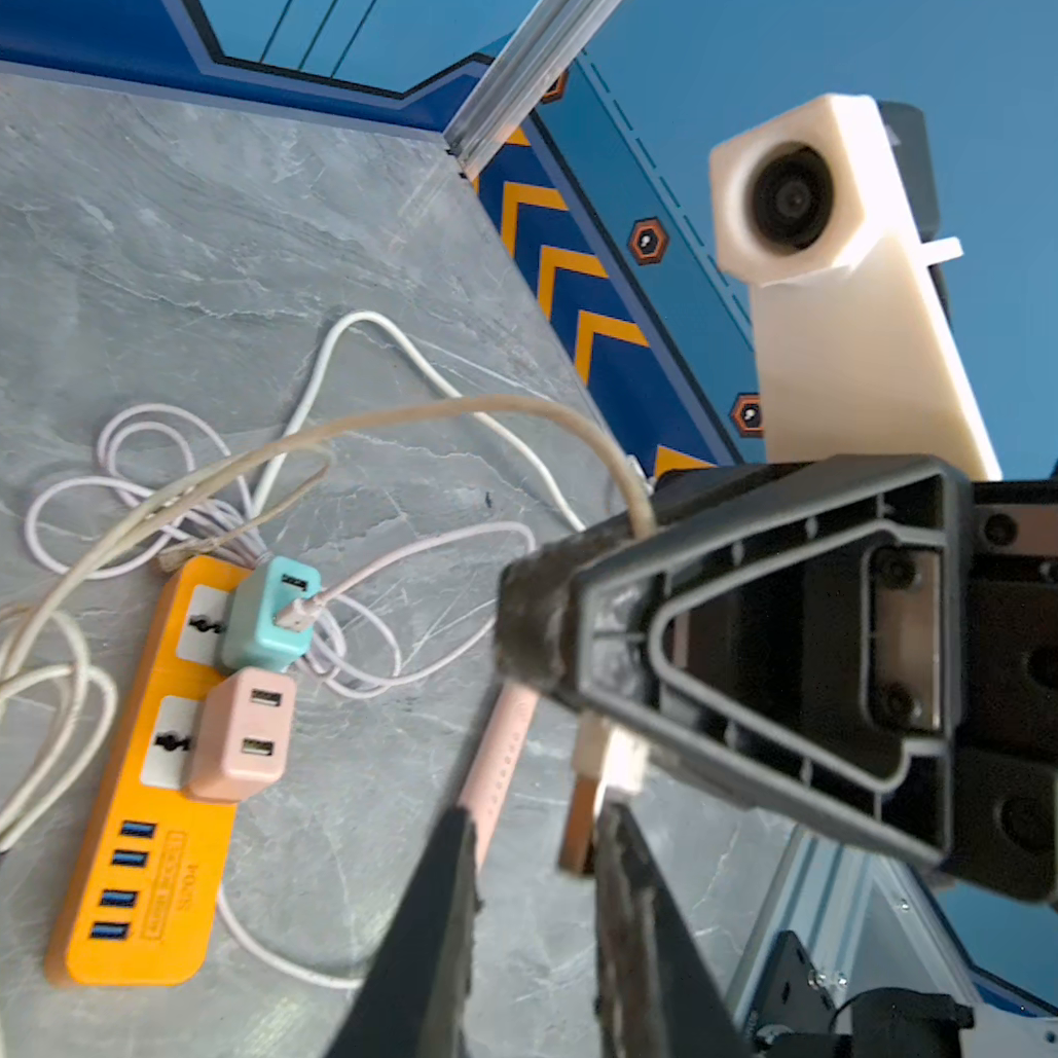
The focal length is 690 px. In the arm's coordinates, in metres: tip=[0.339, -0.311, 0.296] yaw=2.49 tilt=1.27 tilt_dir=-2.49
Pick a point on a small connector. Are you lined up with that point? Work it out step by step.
Small connector: pixel (242, 723)
Going straight down, the gripper lands at: (60, 980)
Error right in the picture ≈ 0.022 m
Error up in the picture ≈ 0.076 m
Picture right, in the arm's axes = (cos(yaw), sin(yaw)) = (cos(2.49), sin(2.49)) = (-0.795, 0.606)
Picture up, in the arm's axes = (-sin(yaw), cos(yaw)) = (-0.606, -0.795)
Move = error right × picture right + error up × picture up = 0.022 × (-0.795, 0.606) + 0.076 × (-0.606, -0.795) = (-0.064, -0.047) m
Target = tip + move = (0.339, -0.311) + (-0.064, -0.047) = (0.275, -0.358) m
Distance to move = √((-0.064)² + (-0.047)²) = 0.079 m
Lined up (within 0.02 m)? 0.079 ≥ 0.02, so no
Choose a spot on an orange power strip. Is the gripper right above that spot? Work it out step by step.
Orange power strip: pixel (132, 937)
Going straight down, the gripper lands at: (60, 980)
Error right in the picture ≈ 0.017 m
Error up in the picture ≈ 0.013 m
Picture right, in the arm's axes = (cos(yaw), sin(yaw)) = (cos(2.49), sin(2.49)) = (-0.795, 0.606)
Picture up, in the arm's axes = (-sin(yaw), cos(yaw)) = (-0.606, -0.795)
Move = error right × picture right + error up × picture up = 0.017 × (-0.795, 0.606) + 0.013 × (-0.606, -0.795) = (-0.021, 0.000) m
Target = tip + move = (0.339, -0.311) + (-0.021, 0.000) = (0.318, -0.311) m
Distance to move = √((-0.021)² + 0.000²) = 0.021 m
Lined up (within 0.02 m)? 0.021 ≥ 0.02, so no
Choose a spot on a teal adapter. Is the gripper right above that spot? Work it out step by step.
Teal adapter: pixel (255, 646)
Going straight down, the gripper lands at: (60, 980)
Error right in the picture ≈ 0.020 m
Error up in the picture ≈ 0.106 m
Picture right, in the arm's axes = (cos(yaw), sin(yaw)) = (cos(2.49), sin(2.49)) = (-0.795, 0.606)
Picture up, in the arm's axes = (-sin(yaw), cos(yaw)) = (-0.606, -0.795)
Move = error right × picture right + error up × picture up = 0.020 × (-0.795, 0.606) + 0.106 × (-0.606, -0.795) = (-0.080, -0.072) m
Target = tip + move = (0.339, -0.311) + (-0.080, -0.072) = (0.259, -0.383) m
Distance to move = √((-0.080)² + (-0.072)²) = 0.108 m
Lined up (within 0.02 m)? 0.108 ≥ 0.02, so no
